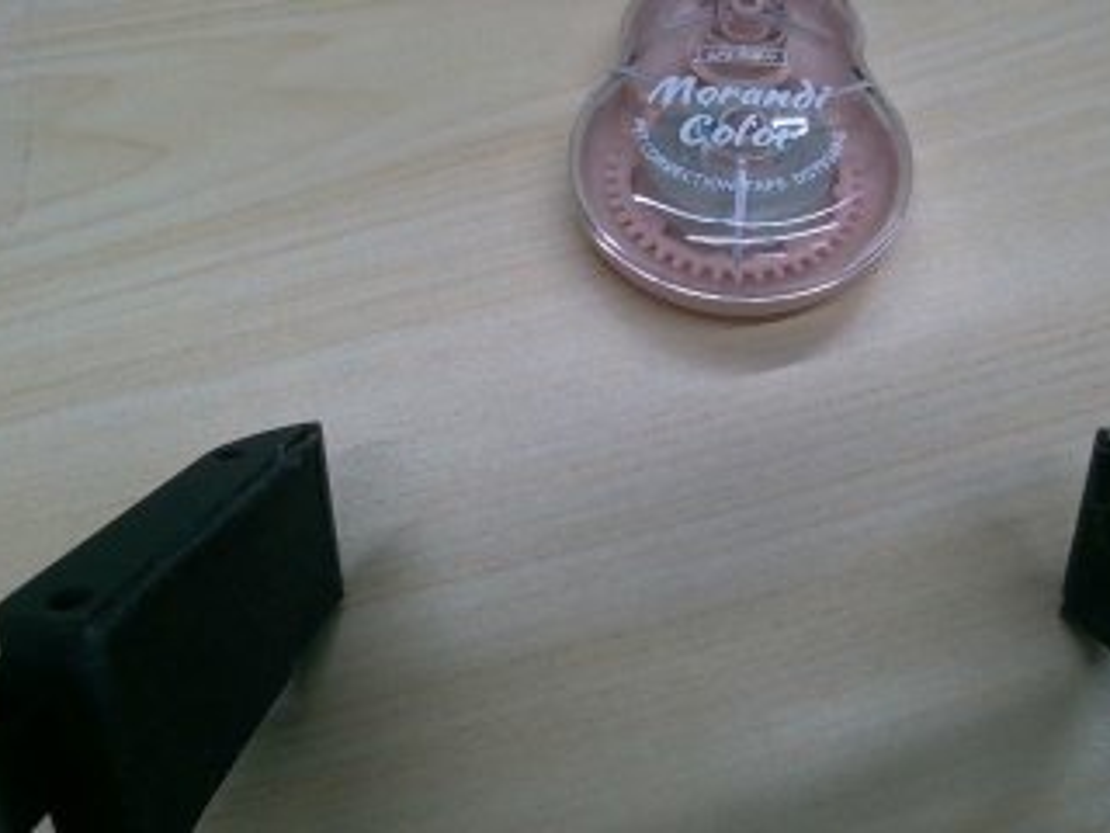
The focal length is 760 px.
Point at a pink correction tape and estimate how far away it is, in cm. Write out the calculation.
Position in the image: (740, 137)
Edge pixels: (574, 157), (910, 157)
Span in the image = 910 - 574 = 336 px
Actual span: about 5.2 cm
Depth = focal length * actual span / span in the image = 760 * 5.2 / 336 = 11.8 cm
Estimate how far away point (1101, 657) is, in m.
0.093
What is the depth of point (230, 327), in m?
0.115
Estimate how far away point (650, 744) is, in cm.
8.9
